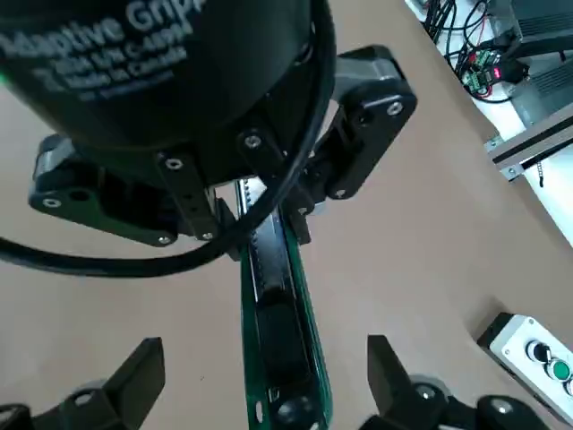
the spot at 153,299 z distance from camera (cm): 56.3
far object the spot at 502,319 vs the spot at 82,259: spot at 502,319
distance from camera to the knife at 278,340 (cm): 14.1
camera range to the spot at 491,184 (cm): 60.3
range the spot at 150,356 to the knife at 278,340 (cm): 4.9
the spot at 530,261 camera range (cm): 58.1
